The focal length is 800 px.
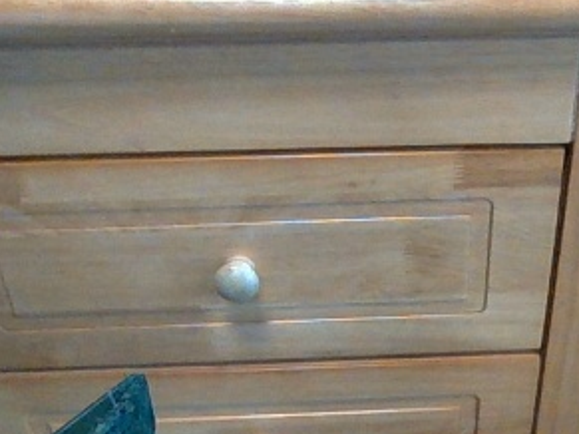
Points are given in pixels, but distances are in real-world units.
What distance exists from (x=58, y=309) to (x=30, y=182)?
0.285 ft

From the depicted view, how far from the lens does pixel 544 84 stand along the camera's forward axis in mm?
398

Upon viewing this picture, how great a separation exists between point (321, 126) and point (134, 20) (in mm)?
106

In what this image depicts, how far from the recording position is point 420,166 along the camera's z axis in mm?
429

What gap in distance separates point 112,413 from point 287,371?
16.86 inches

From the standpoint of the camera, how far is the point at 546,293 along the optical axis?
1.548ft

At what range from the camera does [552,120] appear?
40.9cm

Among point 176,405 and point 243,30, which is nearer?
point 243,30

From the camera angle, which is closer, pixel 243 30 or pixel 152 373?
pixel 243 30

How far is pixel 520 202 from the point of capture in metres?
0.438

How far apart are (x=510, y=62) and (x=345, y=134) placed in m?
0.094

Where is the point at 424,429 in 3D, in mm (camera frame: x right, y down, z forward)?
(93, 146, 538)

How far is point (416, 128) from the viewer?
0.417 meters

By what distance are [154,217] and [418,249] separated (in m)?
0.151

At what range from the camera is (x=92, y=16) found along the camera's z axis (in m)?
0.382

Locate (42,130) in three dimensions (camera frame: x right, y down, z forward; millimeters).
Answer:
(-126, -45, 431)

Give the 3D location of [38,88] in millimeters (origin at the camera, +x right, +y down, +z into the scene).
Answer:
(-124, -64, 417)

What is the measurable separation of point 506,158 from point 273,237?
13.9 centimetres

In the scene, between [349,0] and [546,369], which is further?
[546,369]

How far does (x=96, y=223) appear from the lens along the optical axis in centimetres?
46.1

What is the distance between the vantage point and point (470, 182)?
433mm
